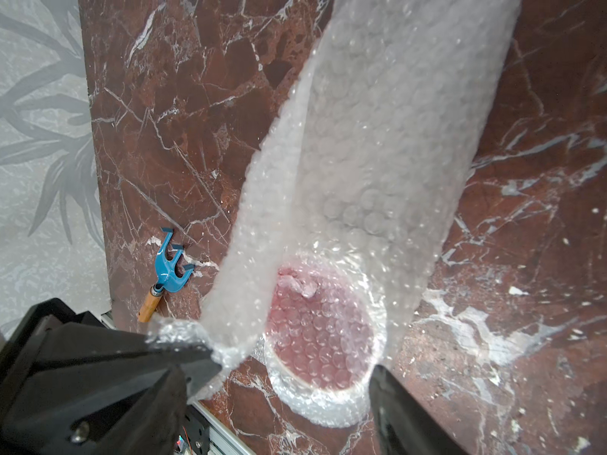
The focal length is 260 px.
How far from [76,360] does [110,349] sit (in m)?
0.01

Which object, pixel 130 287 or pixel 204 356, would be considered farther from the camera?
pixel 130 287

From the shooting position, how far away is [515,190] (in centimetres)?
17.0

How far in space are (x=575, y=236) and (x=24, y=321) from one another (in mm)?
306

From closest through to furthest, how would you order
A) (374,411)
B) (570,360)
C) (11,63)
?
(374,411) → (570,360) → (11,63)

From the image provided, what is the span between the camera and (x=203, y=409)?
1.285ft

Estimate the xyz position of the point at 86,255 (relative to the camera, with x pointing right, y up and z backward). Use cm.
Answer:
(-50.7, -6.1, -54.1)

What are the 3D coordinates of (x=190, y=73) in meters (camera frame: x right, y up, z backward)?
(-0.139, 0.176, -0.298)

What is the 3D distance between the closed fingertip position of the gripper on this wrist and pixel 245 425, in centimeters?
32.5

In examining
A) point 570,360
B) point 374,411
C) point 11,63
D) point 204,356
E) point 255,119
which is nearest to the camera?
point 374,411

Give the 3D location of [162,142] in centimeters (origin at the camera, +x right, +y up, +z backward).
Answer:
(-20.5, 11.5, -34.9)

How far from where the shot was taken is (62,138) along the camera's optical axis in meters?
0.47

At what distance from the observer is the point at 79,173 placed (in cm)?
50.6

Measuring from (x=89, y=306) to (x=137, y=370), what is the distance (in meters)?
0.65

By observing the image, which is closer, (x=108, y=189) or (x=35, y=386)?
(x=35, y=386)

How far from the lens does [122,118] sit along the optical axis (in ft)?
1.30

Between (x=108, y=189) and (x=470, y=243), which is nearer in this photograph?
(x=470, y=243)

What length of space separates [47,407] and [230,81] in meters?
0.28

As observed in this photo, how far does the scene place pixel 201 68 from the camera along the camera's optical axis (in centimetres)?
28.8

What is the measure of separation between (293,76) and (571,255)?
224 mm

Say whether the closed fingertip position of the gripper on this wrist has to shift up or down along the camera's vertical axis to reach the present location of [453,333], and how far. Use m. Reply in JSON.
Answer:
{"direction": "down", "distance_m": 0.021}

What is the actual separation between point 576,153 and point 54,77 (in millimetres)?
740

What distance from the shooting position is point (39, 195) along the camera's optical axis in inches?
17.94

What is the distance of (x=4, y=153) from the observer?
0.41 meters

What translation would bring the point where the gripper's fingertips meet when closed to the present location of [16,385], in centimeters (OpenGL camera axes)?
(-11.1, -1.2, 0.0)

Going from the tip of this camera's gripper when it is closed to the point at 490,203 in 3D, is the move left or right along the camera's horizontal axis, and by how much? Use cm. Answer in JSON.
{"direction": "right", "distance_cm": 12.7}

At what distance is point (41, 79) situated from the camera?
1.426ft
